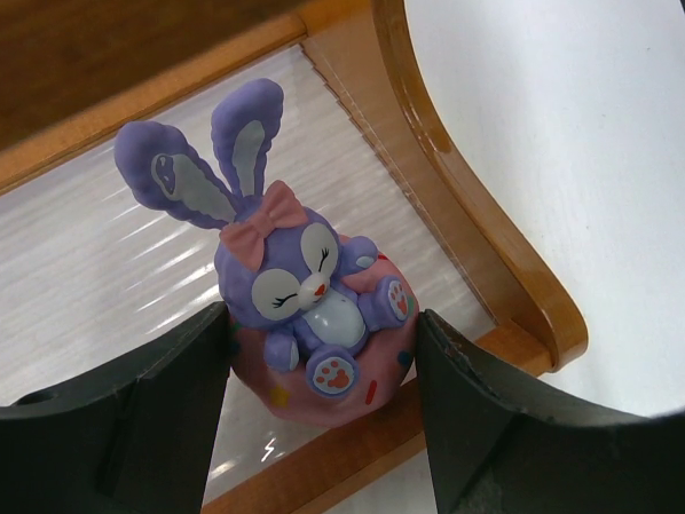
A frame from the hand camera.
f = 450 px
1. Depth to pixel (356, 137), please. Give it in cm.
Pixel (356, 137) lies at roughly 19.8 centimeters from the camera.
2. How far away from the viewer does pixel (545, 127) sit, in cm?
The depth of pixel (545, 127) is 19.6 centimeters.
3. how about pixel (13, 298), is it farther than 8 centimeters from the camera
Yes
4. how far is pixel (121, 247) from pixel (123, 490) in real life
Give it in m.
The Euclidean distance from pixel (123, 490) to pixel (121, 247) measures 0.131 meters.
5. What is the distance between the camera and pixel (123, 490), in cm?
Pixel (123, 490) has a depth from the camera of 7.4 centimeters.
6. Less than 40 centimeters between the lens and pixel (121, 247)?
Yes
